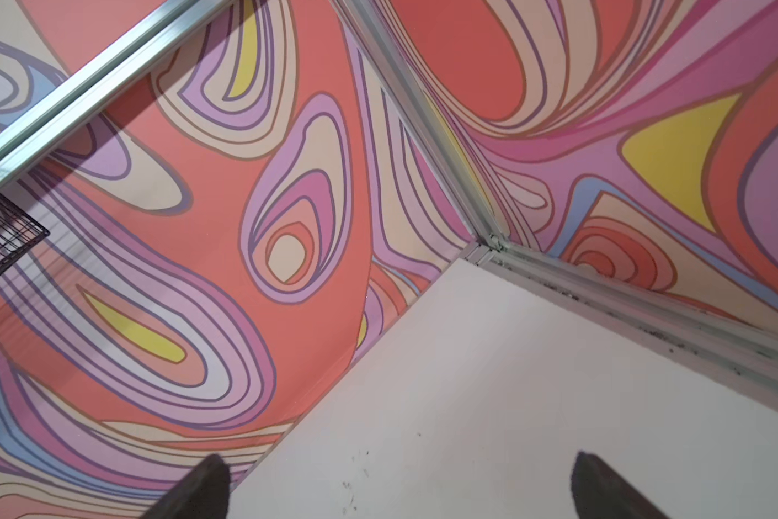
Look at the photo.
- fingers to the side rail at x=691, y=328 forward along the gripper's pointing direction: 22 cm
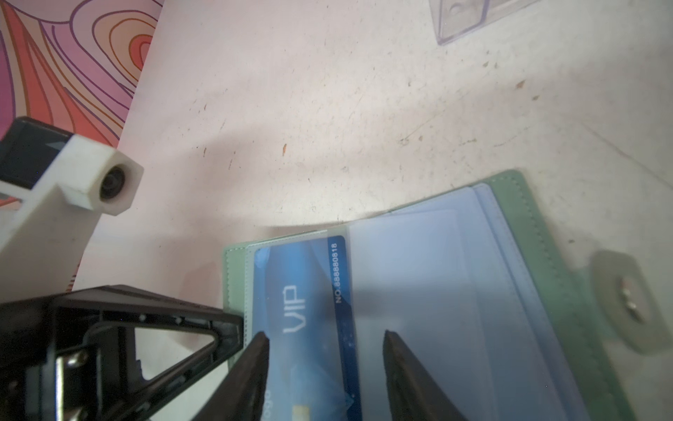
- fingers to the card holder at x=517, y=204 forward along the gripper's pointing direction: 3 cm
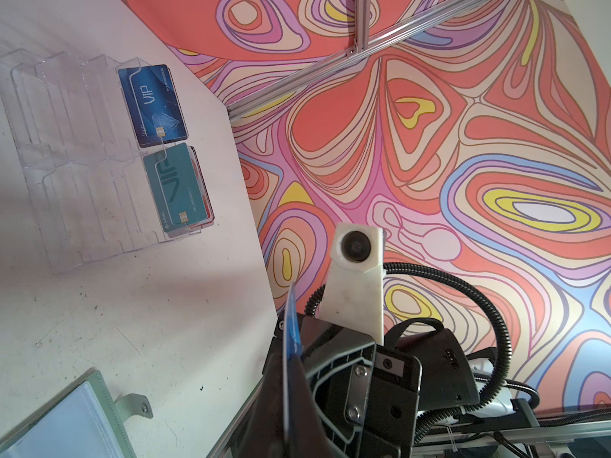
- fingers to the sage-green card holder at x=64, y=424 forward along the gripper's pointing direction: 6 cm
